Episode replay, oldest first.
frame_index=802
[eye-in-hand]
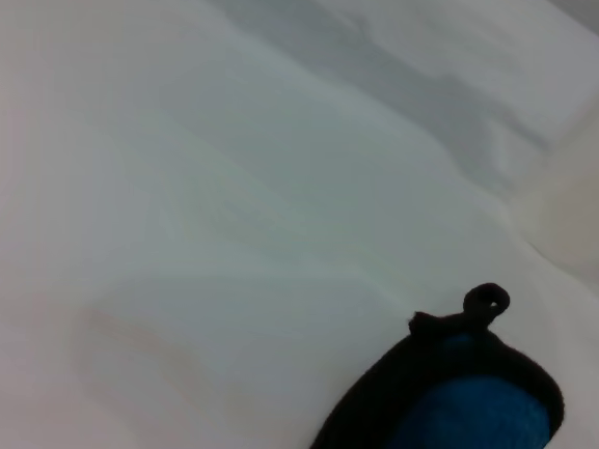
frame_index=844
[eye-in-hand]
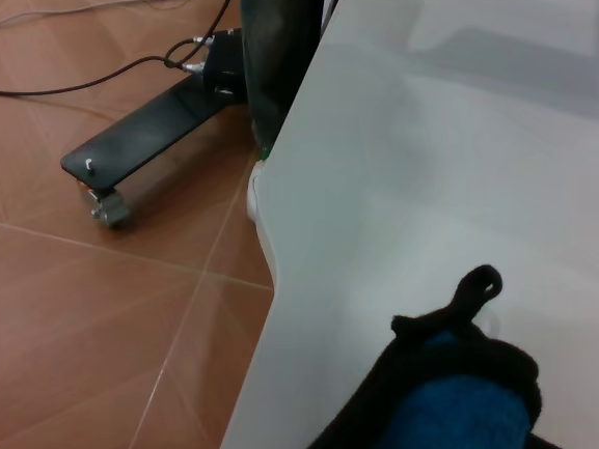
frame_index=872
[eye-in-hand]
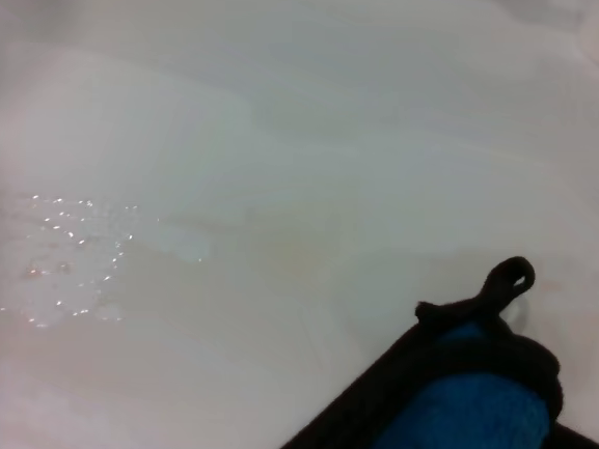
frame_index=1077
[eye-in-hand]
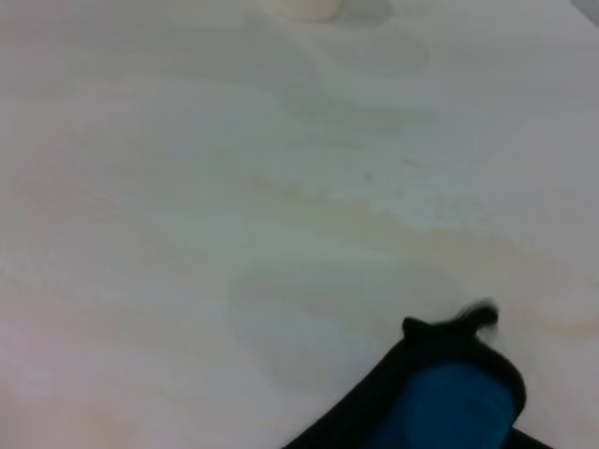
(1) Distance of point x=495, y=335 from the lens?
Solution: 23 cm.
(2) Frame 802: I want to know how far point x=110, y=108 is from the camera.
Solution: 22 cm.
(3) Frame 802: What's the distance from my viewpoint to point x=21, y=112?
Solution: 20 cm.
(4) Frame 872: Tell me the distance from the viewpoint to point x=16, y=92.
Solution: 24 cm.
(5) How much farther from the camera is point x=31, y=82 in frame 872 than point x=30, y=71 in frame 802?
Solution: 3 cm.
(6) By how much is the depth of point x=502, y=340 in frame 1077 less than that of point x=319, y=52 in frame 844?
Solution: 12 cm.
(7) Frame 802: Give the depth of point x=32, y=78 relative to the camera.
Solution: 21 cm.
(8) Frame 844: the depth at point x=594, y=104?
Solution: 34 cm.
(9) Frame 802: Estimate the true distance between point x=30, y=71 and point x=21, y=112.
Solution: 2 cm.
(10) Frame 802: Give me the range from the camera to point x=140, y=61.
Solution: 24 cm.
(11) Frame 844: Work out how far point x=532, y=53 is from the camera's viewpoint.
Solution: 36 cm.
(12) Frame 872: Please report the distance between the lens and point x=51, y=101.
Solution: 24 cm.
